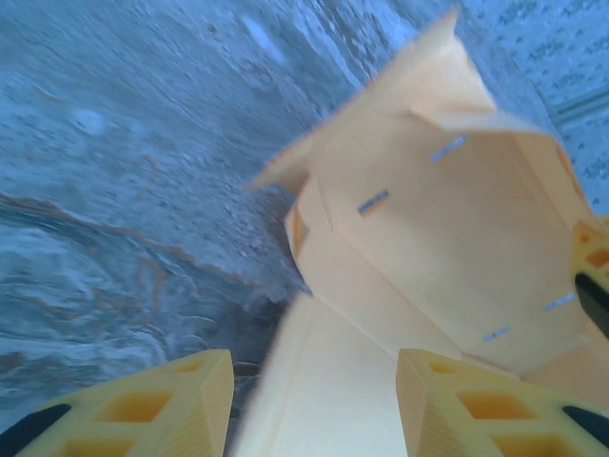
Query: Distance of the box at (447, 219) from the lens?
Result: The depth is 20.3 cm.
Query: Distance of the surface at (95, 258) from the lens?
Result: The depth is 12.9 cm.
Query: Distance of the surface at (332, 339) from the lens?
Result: The depth is 19.2 cm.
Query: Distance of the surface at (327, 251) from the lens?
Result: The depth is 20.4 cm.
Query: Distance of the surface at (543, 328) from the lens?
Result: The depth is 24.8 cm.
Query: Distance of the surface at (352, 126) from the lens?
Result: The depth is 16.4 cm.
